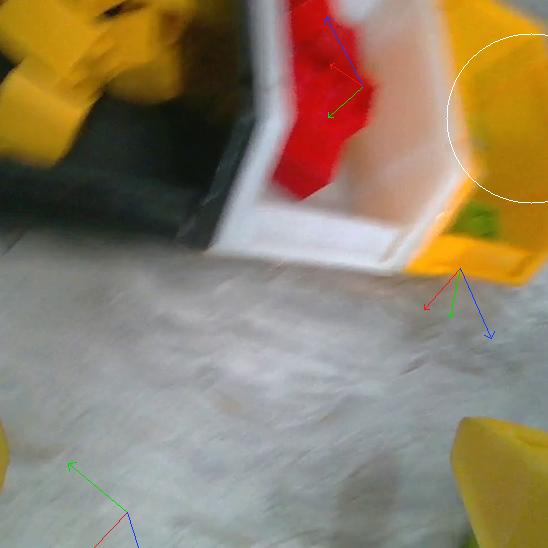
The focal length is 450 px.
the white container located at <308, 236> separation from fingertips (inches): 5.8
